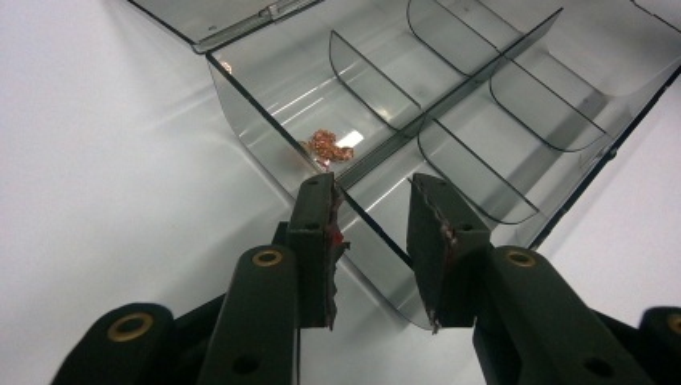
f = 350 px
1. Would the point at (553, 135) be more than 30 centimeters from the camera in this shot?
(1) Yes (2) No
(2) No
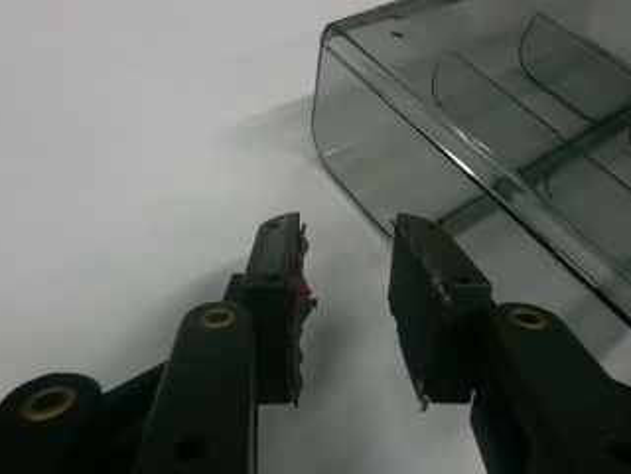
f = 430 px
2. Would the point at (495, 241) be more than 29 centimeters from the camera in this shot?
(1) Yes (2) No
(2) No
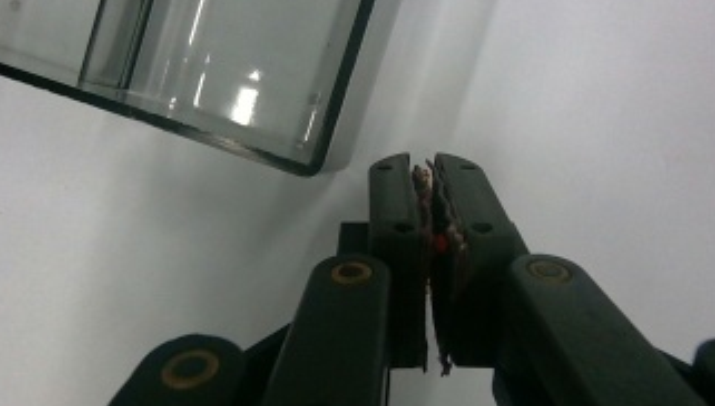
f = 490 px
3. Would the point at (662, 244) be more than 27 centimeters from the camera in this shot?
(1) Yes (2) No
(2) No
